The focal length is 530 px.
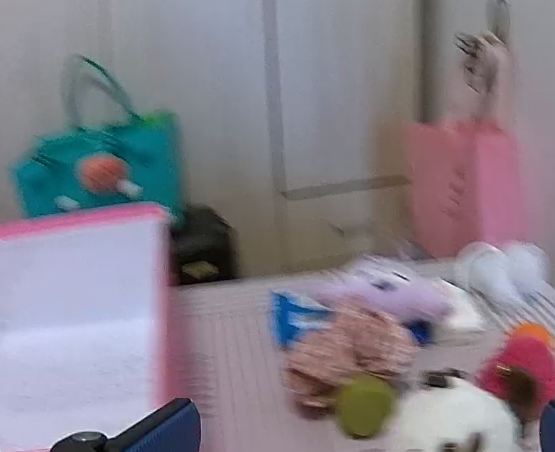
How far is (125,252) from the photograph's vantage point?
45.6 cm

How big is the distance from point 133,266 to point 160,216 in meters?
0.053

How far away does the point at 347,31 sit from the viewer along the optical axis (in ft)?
3.714

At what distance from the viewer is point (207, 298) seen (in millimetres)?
520

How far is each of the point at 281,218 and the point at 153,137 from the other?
16.56 inches

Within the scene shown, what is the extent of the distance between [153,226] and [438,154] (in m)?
0.689

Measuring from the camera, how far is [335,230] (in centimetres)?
129.8

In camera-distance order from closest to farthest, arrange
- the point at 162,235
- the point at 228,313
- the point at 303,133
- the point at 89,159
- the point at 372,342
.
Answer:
the point at 372,342
the point at 162,235
the point at 228,313
the point at 89,159
the point at 303,133

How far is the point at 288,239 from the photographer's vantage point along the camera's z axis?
1278 millimetres

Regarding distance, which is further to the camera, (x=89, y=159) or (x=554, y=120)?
(x=89, y=159)

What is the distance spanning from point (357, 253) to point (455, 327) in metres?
0.929

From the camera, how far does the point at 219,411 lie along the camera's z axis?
1.191 ft

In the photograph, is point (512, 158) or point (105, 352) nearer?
point (105, 352)

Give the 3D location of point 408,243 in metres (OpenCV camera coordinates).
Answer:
(0.309, 0.038, 1.234)

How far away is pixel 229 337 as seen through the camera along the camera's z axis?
1.485 ft

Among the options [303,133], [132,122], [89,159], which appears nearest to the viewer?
[89,159]

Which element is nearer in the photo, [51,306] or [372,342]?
[372,342]

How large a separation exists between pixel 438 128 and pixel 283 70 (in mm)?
366

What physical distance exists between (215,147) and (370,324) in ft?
2.907

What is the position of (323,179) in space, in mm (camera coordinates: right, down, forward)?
(107, -109, 1245)

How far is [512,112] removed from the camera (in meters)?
0.838

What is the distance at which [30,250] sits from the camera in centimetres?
43.9

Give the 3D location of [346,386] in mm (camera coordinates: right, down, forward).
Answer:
(42, 101, 323)
